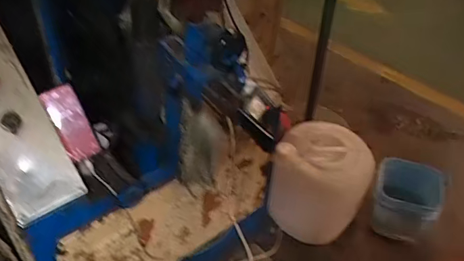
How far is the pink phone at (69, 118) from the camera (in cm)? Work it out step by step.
Edges: (53, 88), (89, 157)
True size across the line of sight ~ 15.9 cm
Apparent size = sqrt((89 - 53)**2 + (157 - 88)**2) = 78 px
Focal length ~ 430 px
Depth = focal length * true size / apparent size = 430 * 15.9 / 78 = 87.7 cm
